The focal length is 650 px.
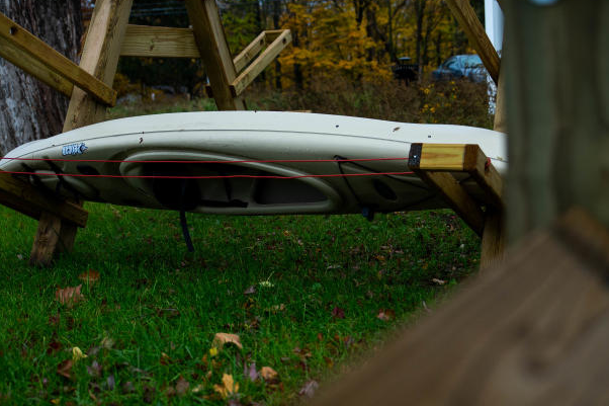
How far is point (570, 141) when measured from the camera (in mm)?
664

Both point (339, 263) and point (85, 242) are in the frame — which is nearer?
point (339, 263)

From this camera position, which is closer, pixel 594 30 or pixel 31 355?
pixel 594 30

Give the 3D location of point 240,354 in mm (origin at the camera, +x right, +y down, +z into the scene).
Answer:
(-253, 607, 2669)

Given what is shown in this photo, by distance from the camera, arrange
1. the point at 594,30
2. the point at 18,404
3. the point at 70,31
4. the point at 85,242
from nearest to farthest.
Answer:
the point at 594,30, the point at 18,404, the point at 85,242, the point at 70,31

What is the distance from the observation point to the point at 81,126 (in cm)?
416

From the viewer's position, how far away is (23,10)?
270 inches

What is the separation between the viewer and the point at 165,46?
4.65 m

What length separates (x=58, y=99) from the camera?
7269mm

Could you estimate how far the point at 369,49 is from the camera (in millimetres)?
25692

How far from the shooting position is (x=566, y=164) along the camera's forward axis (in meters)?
0.67

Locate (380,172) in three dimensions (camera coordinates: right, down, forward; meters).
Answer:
(0.35, -0.14, 2.96)

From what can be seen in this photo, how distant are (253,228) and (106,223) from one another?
1.37m

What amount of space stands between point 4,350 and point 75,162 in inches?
45.0

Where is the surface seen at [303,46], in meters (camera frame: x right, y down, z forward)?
(0.00, -5.72, 23.65)

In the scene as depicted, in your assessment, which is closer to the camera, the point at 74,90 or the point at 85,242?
the point at 74,90

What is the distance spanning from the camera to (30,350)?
9.15ft

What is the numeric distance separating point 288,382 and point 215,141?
1308 mm

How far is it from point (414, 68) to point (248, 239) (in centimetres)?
1689

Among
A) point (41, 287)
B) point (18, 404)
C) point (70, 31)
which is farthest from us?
point (70, 31)

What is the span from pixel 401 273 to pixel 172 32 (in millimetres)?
2378

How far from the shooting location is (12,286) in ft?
12.4

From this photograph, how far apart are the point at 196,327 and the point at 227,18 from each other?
77.6 feet
